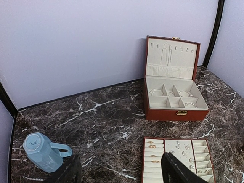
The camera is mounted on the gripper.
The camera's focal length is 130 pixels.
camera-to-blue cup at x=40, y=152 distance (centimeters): 23
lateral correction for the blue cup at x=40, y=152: left
